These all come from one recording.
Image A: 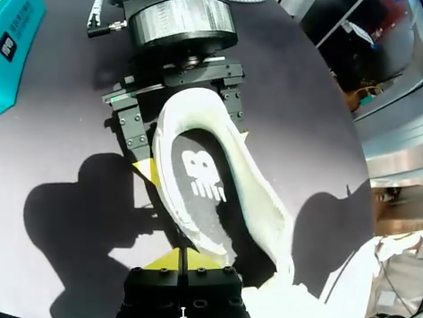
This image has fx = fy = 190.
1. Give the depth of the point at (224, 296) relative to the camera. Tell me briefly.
That's 6.5 centimeters.
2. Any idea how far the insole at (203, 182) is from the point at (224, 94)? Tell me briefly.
approx 9.0 centimeters
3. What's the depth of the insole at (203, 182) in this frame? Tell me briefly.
Roughly 19.0 centimeters from the viewpoint.
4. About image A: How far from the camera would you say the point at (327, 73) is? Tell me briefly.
It's 33.9 centimeters away.
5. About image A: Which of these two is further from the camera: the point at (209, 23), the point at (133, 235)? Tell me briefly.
The point at (133, 235) is farther.
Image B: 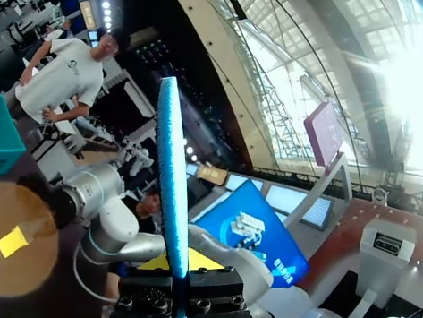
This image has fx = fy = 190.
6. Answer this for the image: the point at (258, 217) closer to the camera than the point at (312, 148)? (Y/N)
Y
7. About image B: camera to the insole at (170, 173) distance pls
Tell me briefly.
Maybe 6.5 centimeters.
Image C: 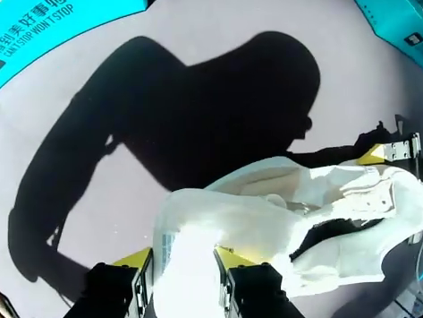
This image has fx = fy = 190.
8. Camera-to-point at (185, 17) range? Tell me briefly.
Somewhere near 18.1 centimeters.
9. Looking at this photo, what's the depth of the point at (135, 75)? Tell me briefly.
About 18.0 centimeters from the camera.
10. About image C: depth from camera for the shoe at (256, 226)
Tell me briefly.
About 12.1 centimeters from the camera.
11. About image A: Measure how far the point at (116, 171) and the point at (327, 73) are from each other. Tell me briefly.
Approximately 45.6 centimeters.
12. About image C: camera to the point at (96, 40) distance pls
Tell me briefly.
Looks like 17.6 centimeters.
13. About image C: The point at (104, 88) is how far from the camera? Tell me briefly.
Roughly 17.8 centimeters from the viewpoint.
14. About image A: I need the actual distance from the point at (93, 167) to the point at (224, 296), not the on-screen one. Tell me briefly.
About 20.9 centimeters apart.
